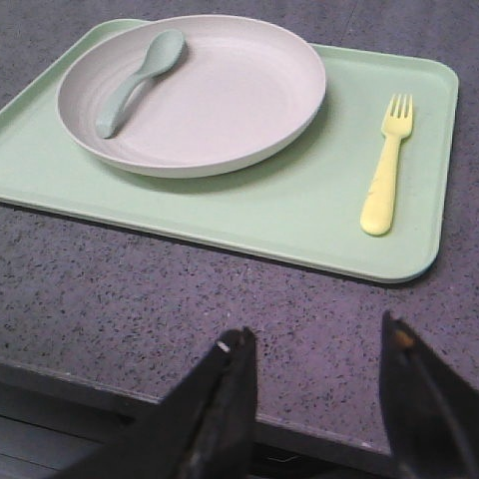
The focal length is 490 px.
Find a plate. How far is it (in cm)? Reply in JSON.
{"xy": [243, 90], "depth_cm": 45.6}
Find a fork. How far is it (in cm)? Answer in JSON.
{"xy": [376, 217], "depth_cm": 34.7}
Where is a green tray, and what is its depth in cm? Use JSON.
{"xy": [287, 209], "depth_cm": 36.3}
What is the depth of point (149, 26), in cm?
48.1
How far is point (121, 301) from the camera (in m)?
0.314
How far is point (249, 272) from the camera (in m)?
0.328
